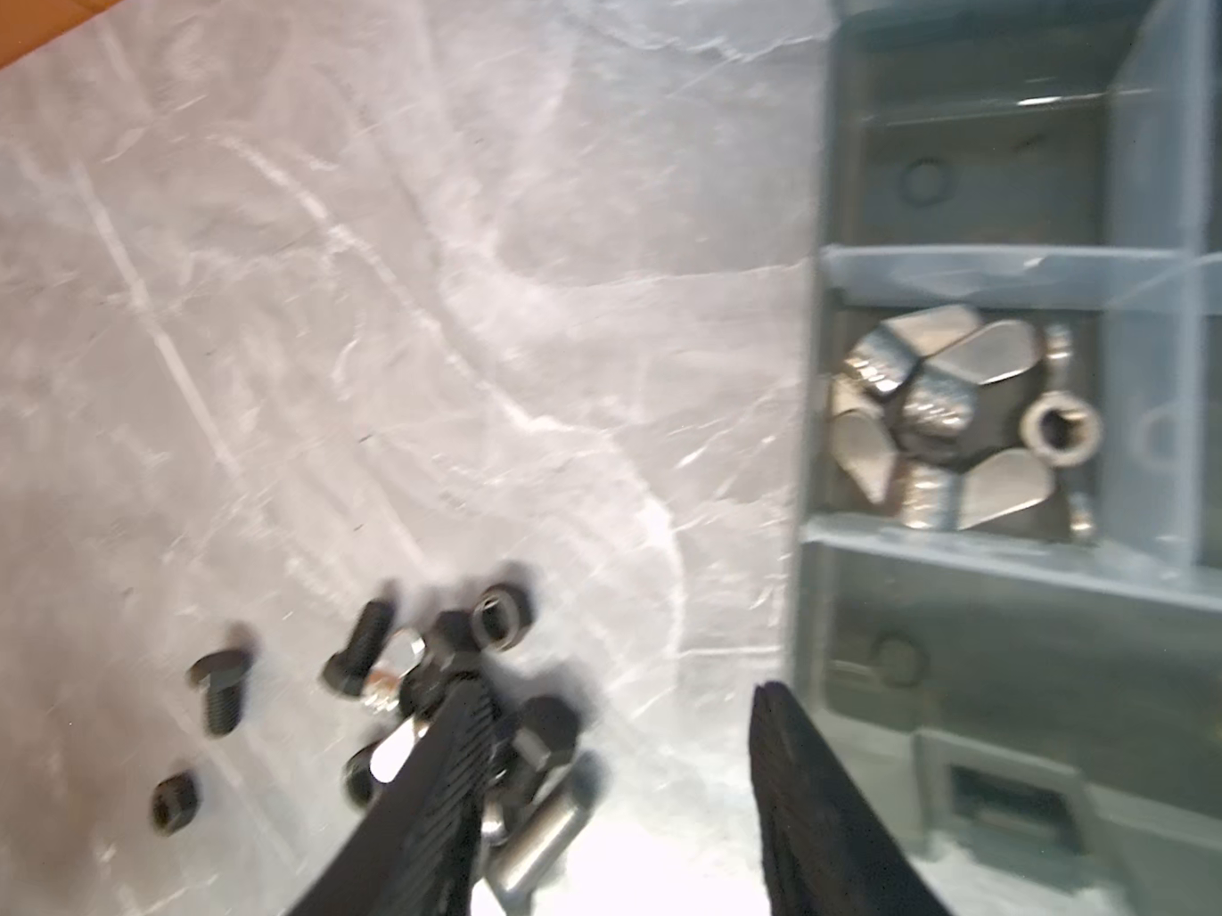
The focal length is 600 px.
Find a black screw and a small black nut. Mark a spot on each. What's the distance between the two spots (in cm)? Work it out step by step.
Black screw: pixel (218, 671), depth ≈ 28.4 cm
Small black nut: pixel (177, 790), depth ≈ 29.8 cm
Gap across the image ≈ 6.9 cm
Depth gap = 29.8 - 28.4 = 1.4 cm
Distance = √(gap across the image² + depth gap²) = √(6.9² + 1.4²) = 7.0 cm
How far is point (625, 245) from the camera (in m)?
0.239
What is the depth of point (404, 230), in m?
0.289
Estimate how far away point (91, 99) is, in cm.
42.7
